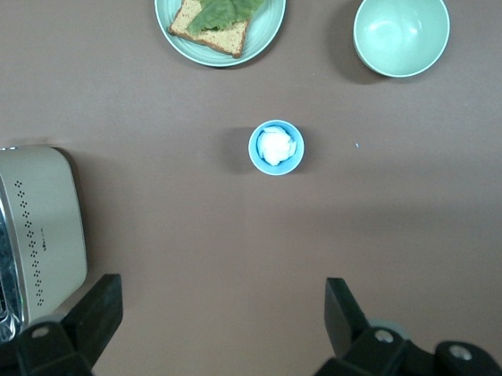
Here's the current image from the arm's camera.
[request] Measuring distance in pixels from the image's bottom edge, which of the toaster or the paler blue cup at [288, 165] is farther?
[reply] The paler blue cup.
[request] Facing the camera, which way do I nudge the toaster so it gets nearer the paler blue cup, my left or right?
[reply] Left.
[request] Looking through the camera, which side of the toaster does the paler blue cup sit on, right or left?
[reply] Right.
